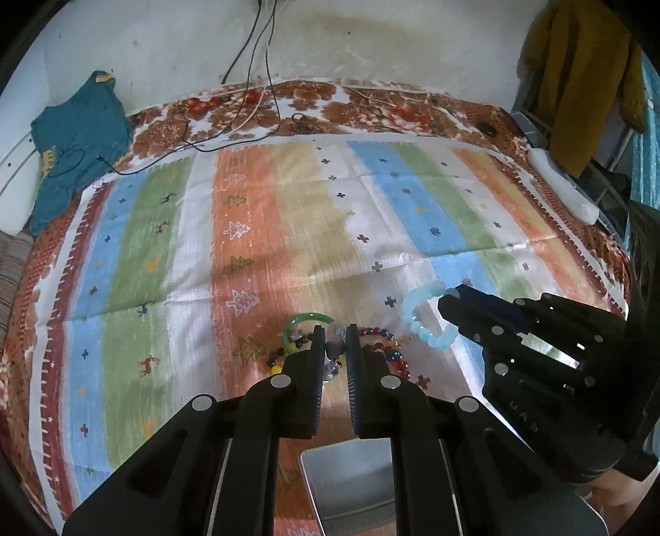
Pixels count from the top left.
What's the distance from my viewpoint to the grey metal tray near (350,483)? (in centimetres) Depth: 19.6cm.
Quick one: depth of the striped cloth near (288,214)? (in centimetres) Roughly 41.1cm from the viewpoint.
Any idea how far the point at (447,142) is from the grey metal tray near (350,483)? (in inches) Best guess: 34.8in.
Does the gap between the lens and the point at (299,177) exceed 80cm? no
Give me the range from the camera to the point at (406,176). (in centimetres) The camera is 52.4cm from the point at (406,176).
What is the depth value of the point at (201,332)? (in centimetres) I'd say 27.5cm.
